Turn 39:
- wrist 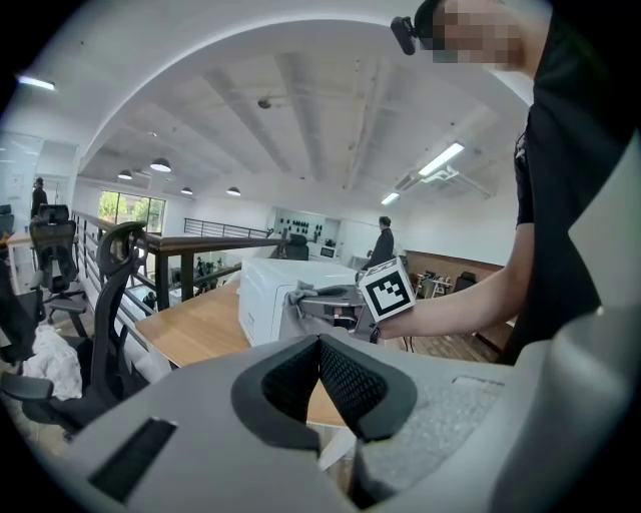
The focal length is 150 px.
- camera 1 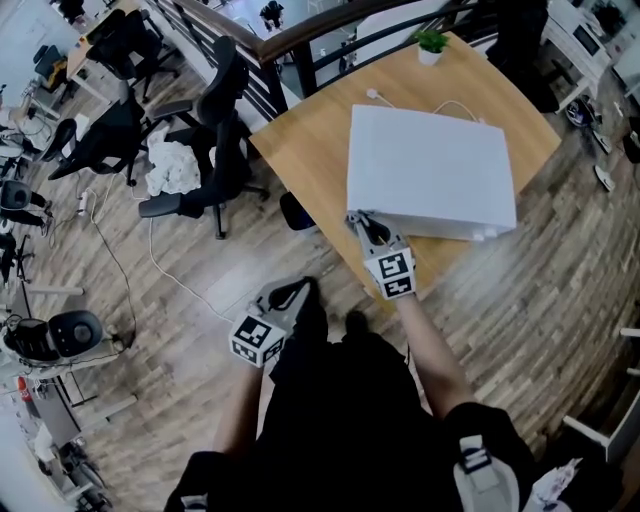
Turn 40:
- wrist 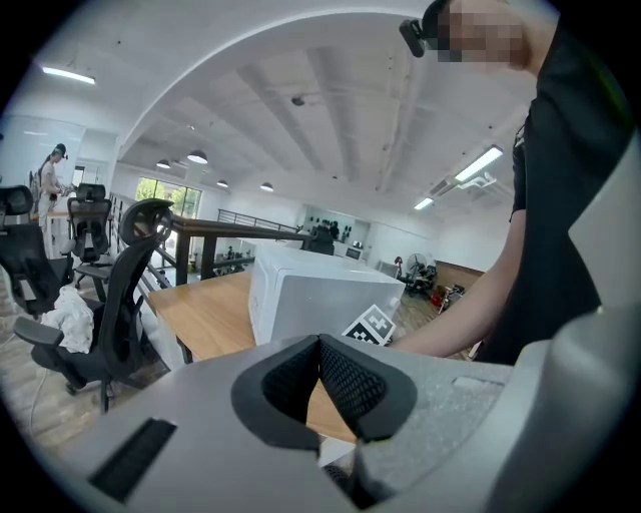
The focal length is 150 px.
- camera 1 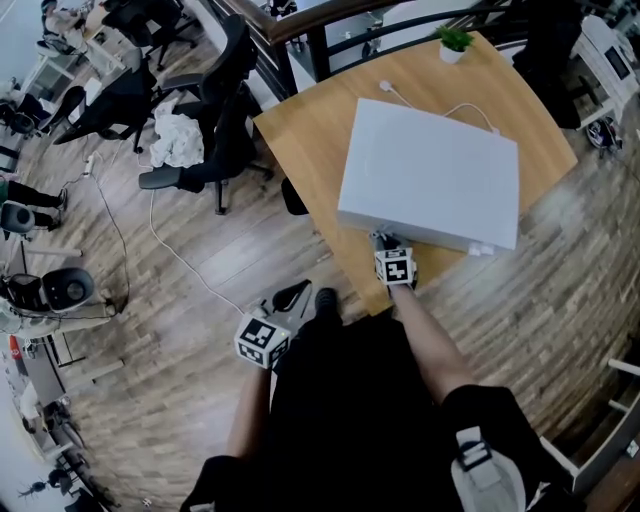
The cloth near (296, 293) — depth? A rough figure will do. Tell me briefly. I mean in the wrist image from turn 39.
0.3 metres or so.

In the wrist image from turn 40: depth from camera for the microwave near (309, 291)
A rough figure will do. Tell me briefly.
Approximately 0.3 metres.

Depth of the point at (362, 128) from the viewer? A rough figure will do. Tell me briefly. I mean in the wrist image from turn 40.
Looks like 2.7 metres.

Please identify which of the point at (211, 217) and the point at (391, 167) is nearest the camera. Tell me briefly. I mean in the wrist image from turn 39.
The point at (391, 167), by the look of it.

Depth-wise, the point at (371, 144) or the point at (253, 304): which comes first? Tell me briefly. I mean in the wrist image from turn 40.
The point at (253, 304) is in front.

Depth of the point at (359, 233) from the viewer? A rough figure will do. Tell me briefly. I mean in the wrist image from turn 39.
It's roughly 5.5 metres from the lens.

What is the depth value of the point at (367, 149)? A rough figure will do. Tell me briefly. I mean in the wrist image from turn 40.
Roughly 3.4 metres from the viewpoint.

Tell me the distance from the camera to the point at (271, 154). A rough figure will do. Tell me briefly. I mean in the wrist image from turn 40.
The depth is 4.6 metres.

